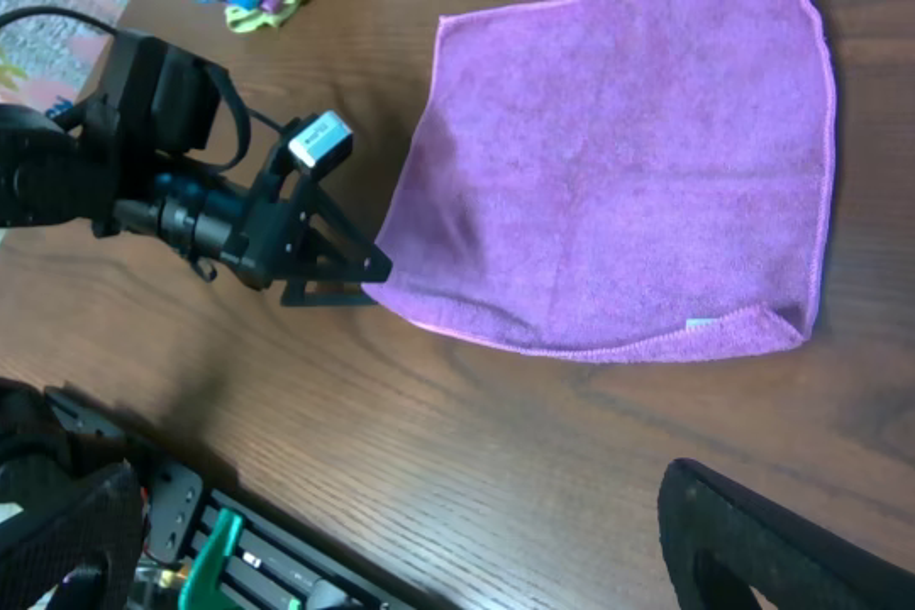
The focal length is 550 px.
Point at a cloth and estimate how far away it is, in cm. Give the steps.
Pixel: (604, 236)
Endpoints: (400, 181), (832, 181)
Size in the image = 832 - 400 = 432 px
Real size ≈ 29.1 cm
Distance from the camera = focal length * real size / size in the image = 550 * 29.1 / 432 = 37.0 cm
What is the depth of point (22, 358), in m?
0.685
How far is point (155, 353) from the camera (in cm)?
55.9
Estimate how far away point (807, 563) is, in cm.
6.2
